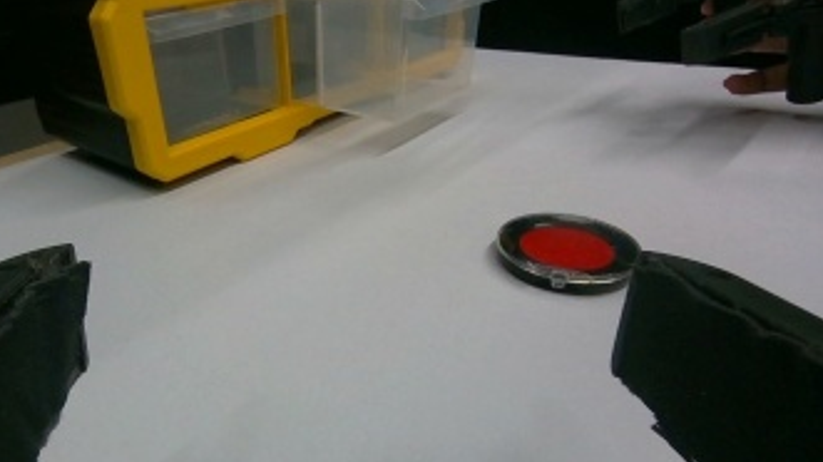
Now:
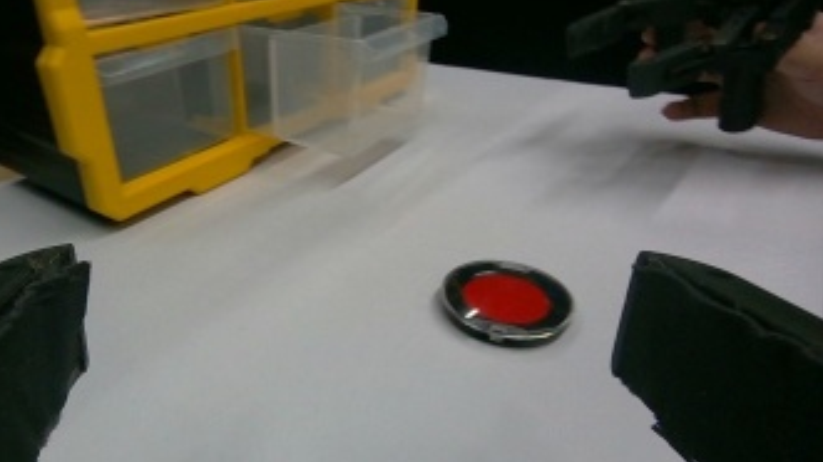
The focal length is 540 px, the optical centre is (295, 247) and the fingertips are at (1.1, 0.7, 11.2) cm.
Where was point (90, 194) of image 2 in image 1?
[137, 153]
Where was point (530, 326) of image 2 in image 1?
[594, 272]
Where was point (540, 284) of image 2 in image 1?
[603, 234]
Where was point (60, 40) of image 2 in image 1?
out of view
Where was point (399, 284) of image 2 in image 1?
[449, 238]
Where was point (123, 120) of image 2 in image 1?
[170, 80]
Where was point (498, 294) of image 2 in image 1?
[557, 243]
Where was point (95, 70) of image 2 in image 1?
[145, 27]
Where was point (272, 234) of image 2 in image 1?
[317, 195]
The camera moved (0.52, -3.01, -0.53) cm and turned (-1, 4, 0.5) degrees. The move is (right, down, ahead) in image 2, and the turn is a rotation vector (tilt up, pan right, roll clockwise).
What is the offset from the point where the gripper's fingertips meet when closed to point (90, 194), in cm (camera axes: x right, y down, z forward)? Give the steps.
Match in image 1: (137, 153)
Lens distortion: small
Corrected for the turn = (137, 153) rotated by (1, -4, -0.5) degrees = (94, 143)
Shift in y = 143 - 194 = -51 px
Pixels from centre = 143 - 247 = -104 px
Depth = (focal length * move down - pixels from centre * move ahead) / shift = (540 * (-3.01) - (-104) * (-0.53)) / (-51) = (-1625.4 - 55.12) / (-51) = -1680.52 / (-51) = 33.0 cm
Right of the camera = (x - centre x) * depth / focal length = (90 - 295) * 33.0 / 540 = -12.5 cm
Down from the camera = (y - centre y) * depth / focal length = (194 - 247) * 33.0 / 540 = -3.2 cm
From the fingertips = (right, down, depth) - fingertips = (-12.5, -3.2, 33.0) - (1.1, 0.7, 11.2) = (-13.6, -3.9, 21.8) cm
Is that point where the fingertips would close? no
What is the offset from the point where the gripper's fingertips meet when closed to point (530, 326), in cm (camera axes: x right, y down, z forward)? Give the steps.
Match in image 1: (594, 272)
Lens distortion: small
Corrected for the turn = (594, 272) rotated by (1, -4, -0.5) degrees = (546, 259)
Shift in y = 259 - 326 = -67 px
Pixels from centre = 259 - 247 = 12 px
Depth = (focal length * move down - pixels from centre * move ahead) / shift = (540 * (-3.01) - 12 * (-0.53)) / (-67) = (-1625.4 - (-6.36)) / (-67) = -1619.04 / (-67) = 24.2 cm
Right of the camera = (x - centre x) * depth / focal length = (530 - 295) * 24.2 / 540 = 10.5 cm
Down from the camera = (y - centre y) * depth / focal length = (326 - 247) * 24.2 / 540 = 3.5 cm
From the fingertips = (right, down, depth) - fingertips = (10.5, 3.5, 24.2) - (1.1, 0.7, 11.2) = (9.4, 2.8, 13.0) cm
Is that point where the fingertips would close? no
